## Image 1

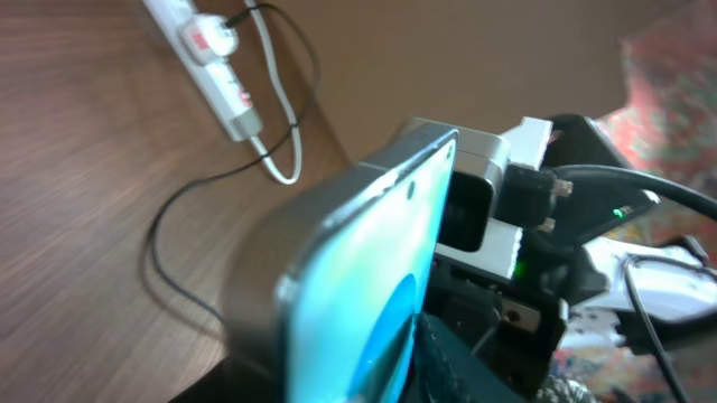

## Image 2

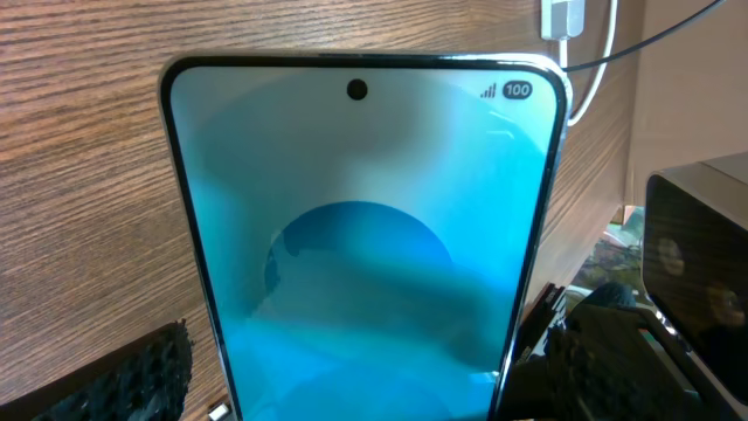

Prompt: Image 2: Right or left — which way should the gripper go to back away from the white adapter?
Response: left

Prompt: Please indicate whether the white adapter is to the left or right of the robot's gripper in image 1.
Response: left

